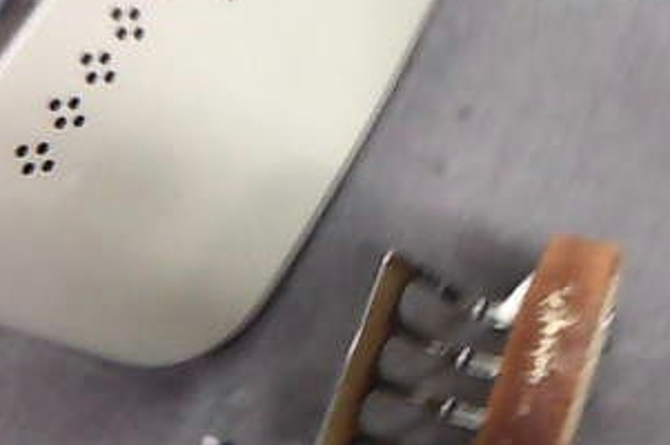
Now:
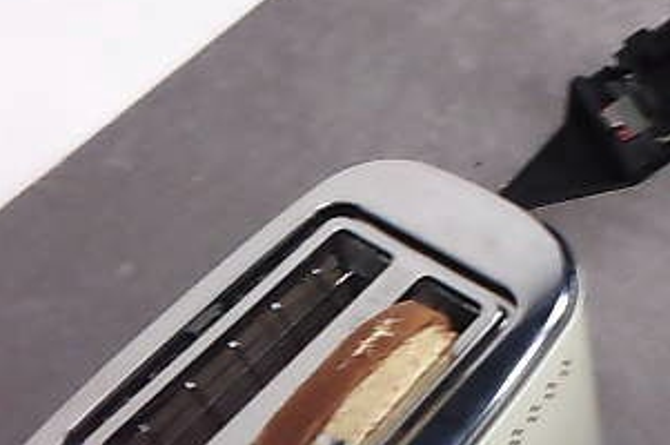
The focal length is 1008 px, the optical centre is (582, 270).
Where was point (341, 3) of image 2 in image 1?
out of view
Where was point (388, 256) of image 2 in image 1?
out of view
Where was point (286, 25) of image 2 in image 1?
out of view
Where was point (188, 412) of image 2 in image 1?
out of view
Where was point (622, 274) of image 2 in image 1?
out of view
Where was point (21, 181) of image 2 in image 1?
out of view
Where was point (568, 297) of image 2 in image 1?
out of view
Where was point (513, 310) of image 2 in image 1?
out of view
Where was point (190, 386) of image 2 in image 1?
out of view
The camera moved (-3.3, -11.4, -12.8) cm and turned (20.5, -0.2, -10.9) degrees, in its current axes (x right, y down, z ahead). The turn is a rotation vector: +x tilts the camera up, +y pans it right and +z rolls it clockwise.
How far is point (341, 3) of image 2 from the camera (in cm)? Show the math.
Match in image 1: out of view, so can't triangulate
Estimated depth ~ 87.6 cm
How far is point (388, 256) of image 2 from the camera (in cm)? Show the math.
Match in image 1: out of view, so can't triangulate
Estimated depth ~ 46.3 cm
